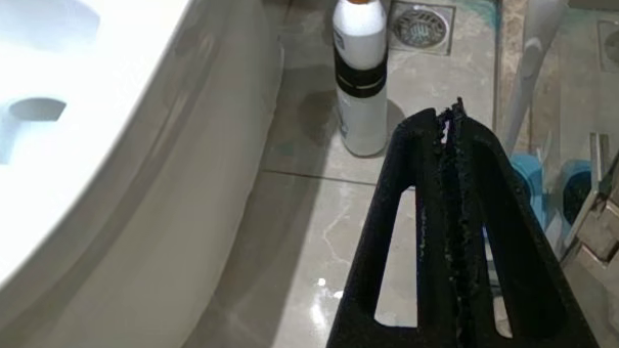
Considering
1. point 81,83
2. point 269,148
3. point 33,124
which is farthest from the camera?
point 269,148

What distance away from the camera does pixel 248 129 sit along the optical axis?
0.857m

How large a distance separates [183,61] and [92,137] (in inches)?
3.83

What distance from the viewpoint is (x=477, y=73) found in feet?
3.158

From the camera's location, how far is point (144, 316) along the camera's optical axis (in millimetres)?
699

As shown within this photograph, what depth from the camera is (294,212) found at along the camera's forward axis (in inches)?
33.87

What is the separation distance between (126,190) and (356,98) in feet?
1.274

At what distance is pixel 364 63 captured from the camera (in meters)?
0.747

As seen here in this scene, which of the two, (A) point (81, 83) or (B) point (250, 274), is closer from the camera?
(A) point (81, 83)

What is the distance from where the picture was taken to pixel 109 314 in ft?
2.150

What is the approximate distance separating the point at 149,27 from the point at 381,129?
426 mm

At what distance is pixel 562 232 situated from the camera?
56.3 cm

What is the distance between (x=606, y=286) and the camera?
19.73 inches

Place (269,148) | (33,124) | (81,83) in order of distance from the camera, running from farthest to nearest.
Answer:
(269,148) → (33,124) → (81,83)

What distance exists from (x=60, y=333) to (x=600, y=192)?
0.407 m

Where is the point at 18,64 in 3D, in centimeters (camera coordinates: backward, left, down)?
(-67.5, 28.2, -10.7)

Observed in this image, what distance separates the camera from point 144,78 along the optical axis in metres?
0.458

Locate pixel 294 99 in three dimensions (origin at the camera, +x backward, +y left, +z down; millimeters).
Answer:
(-957, 21, -107)

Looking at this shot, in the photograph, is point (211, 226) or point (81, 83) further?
point (211, 226)

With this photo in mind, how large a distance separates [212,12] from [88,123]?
143mm

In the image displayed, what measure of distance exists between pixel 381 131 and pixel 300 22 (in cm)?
27.8

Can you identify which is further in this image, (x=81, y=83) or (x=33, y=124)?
(x=33, y=124)

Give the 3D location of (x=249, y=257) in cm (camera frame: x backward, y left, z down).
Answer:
(-83.4, 7.4, 10.3)
